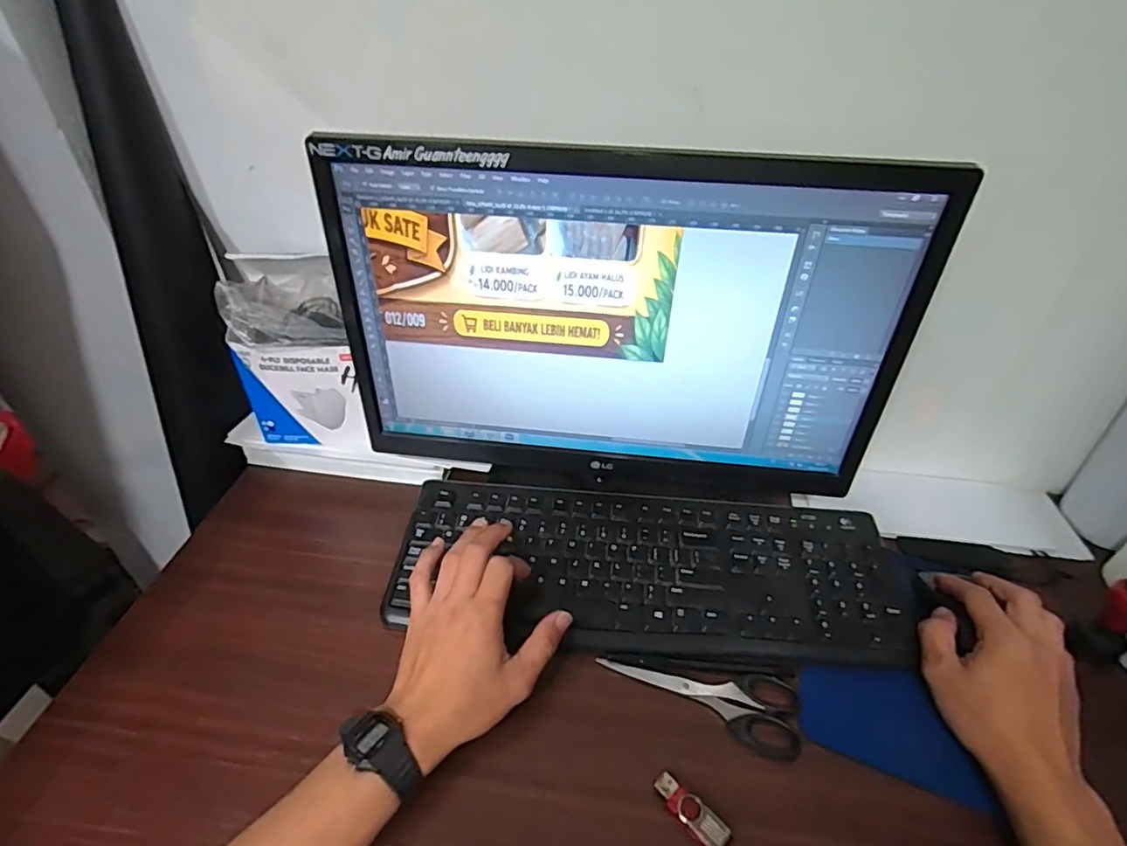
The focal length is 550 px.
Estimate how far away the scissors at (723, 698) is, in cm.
43.1
